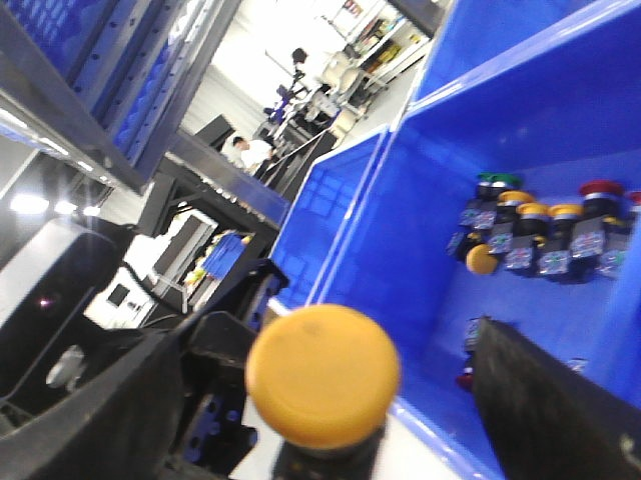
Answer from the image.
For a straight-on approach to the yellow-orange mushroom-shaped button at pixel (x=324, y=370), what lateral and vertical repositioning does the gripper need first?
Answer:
left by 0.1 inches, then down by 0.1 inches
